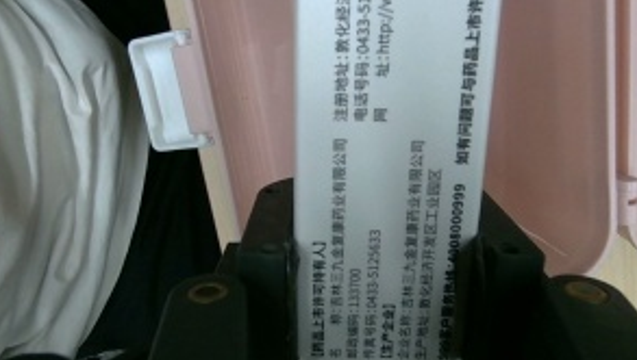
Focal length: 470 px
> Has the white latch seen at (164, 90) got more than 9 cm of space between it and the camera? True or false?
True
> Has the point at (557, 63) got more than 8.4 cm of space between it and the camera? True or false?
True
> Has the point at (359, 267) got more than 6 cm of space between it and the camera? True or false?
True
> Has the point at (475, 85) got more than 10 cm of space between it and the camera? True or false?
False
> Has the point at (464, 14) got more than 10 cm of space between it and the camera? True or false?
False
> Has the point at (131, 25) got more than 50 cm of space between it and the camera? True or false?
False
